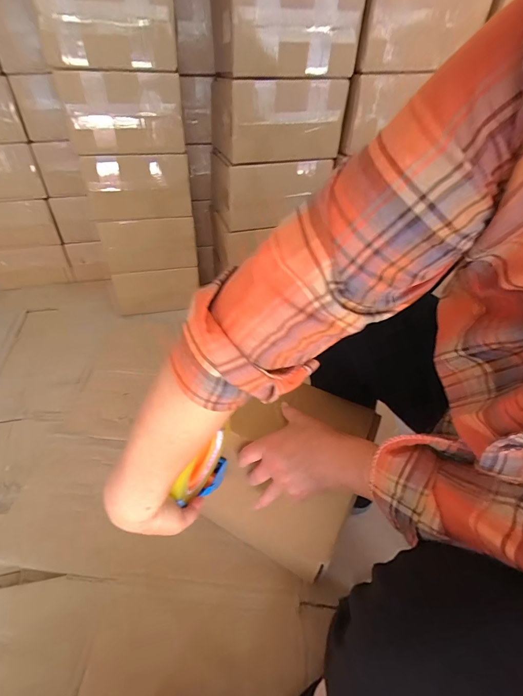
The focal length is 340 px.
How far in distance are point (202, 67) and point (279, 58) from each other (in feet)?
1.303

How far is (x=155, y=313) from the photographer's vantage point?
1081 mm

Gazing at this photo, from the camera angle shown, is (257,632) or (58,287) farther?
(58,287)

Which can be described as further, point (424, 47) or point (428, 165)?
point (424, 47)

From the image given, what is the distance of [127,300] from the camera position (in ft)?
3.359

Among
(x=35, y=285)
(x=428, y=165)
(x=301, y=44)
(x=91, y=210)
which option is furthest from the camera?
(x=35, y=285)

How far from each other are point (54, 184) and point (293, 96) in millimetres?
761

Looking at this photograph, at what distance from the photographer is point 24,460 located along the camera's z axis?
0.665m

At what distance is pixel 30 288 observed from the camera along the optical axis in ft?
3.882

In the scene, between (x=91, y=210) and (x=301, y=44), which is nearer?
(x=301, y=44)

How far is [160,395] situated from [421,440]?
9.10 inches

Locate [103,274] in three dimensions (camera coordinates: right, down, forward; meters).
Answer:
(-0.593, -0.274, 1.210)

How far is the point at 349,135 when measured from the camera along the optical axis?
2.673 feet

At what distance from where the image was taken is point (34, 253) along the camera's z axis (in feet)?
3.685

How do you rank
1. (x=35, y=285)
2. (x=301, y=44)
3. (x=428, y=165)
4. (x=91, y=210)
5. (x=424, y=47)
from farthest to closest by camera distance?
(x=35, y=285), (x=91, y=210), (x=424, y=47), (x=301, y=44), (x=428, y=165)

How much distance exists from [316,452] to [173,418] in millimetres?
184

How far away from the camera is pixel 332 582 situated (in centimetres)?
54.4

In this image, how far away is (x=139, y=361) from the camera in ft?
2.878

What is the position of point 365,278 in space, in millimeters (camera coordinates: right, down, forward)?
(57, -39, 192)

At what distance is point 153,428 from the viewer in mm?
255

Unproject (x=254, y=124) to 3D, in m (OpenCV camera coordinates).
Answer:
(-0.020, -0.493, 0.740)

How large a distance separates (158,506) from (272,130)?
787 millimetres

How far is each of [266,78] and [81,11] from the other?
1.237 feet
